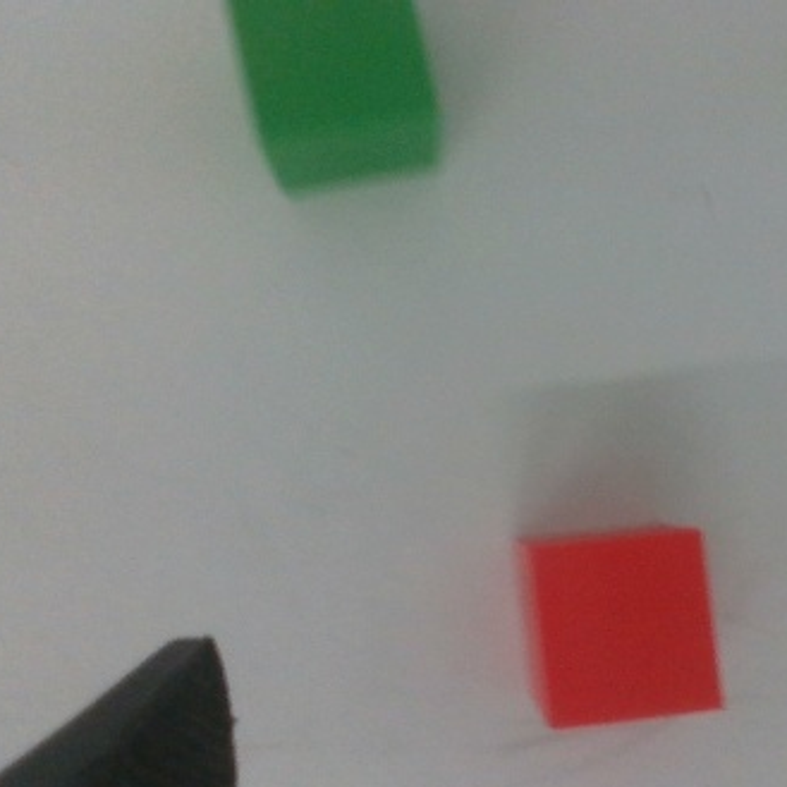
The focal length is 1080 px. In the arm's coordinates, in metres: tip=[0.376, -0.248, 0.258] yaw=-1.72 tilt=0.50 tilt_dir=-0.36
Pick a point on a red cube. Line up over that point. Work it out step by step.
Red cube: at (618, 589)
Where the gripper would land: (487, 603)
Error right in the image ≈ 0.028 m
Error up in the image ≈ 0.005 m
Image right, in the arm's axes = (cos(yaw), sin(yaw)) = (cos(-1.72), sin(-1.72)) = (-0.149, -0.989)
Image up, in the arm's axes = (-sin(yaw), cos(yaw)) = (0.989, -0.149)
Move = error right · image right + error up · image up = 0.028 · (-0.149, -0.989) + 0.005 · (0.989, -0.149) = (0.001, -0.028) m
Target = tip + move = (0.376, -0.248) + (0.001, -0.028) = (0.377, -0.276) m
Distance to move = √(0.001² + (-0.028)²) = 0.028 m
Already lined up (within 0.02 m)? 0.028 ≥ 0.02, so no
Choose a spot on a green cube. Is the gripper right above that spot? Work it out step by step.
Green cube: at (336, 68)
Where the gripper would land: (487, 603)
Error right in the image ≈ -0.038 m
Error up in the image ≈ 0.144 m
Image right, in the arm's axes = (cos(yaw), sin(yaw)) = (cos(-1.72), sin(-1.72)) = (-0.149, -0.989)
Image up, in the arm's axes = (-sin(yaw), cos(yaw)) = (0.989, -0.149)
Move = error right · image right + error up · image up = -0.038 · (-0.149, -0.989) + 0.144 · (0.989, -0.149) = (0.148, 0.016) m
Target = tip + move = (0.376, -0.248) + (0.148, 0.016) = (0.524, -0.232) m
Distance to move = √(0.148² + 0.016²) = 0.149 m
Lined up (within 0.02 m)? 0.149 ≥ 0.02, so no
